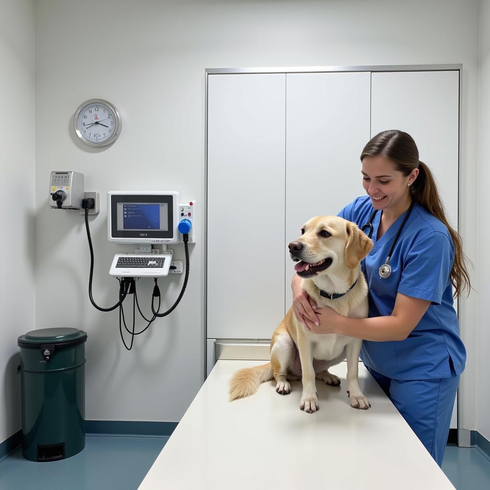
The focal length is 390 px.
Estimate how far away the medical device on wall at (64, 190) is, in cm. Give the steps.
Edges: (66, 171), (66, 209)
Actual size ≈ 24.2 cm
Size in the image = 209 - 171 = 38 px
Distance from the camera = focal length × actual size / size in the image = 390 × 24.2 / 38 = 248.4 cm
